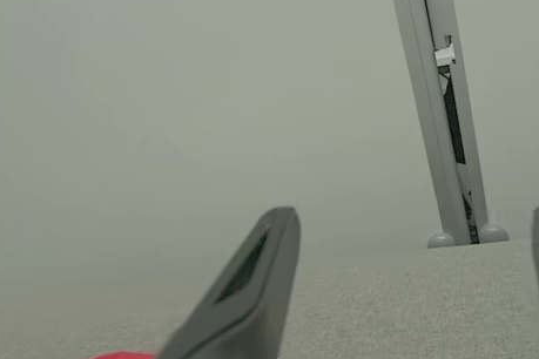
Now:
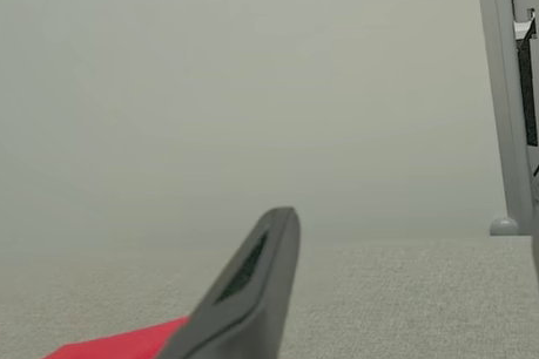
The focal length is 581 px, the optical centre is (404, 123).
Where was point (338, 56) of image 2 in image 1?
[271, 88]
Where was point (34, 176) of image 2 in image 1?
out of view
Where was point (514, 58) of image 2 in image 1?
[437, 83]
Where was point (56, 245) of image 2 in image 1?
out of view
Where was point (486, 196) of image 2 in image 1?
[420, 215]
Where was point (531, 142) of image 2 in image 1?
[459, 161]
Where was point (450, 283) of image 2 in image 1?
[379, 294]
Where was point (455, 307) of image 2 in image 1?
[382, 315]
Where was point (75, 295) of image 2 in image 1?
[13, 339]
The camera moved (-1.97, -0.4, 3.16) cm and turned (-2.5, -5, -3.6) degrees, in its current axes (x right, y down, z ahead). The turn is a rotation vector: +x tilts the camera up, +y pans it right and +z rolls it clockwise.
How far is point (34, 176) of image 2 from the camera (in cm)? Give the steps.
In image 1: out of view, so can't triangulate
Depth by eye ≈ 89.2 cm
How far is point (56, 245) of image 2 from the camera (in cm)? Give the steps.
In image 1: out of view, so can't triangulate
Depth by eye ≈ 93.0 cm
